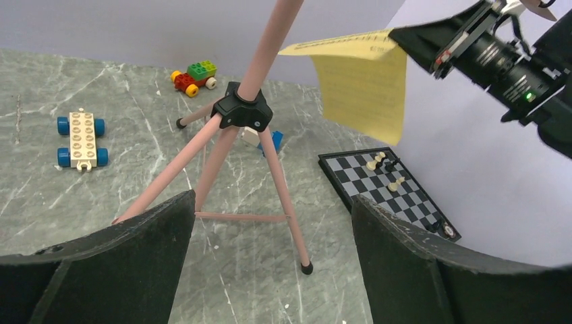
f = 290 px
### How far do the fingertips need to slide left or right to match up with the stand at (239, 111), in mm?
40 millimetres left

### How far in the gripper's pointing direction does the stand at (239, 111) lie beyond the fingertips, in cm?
approx. 13.8 centimetres

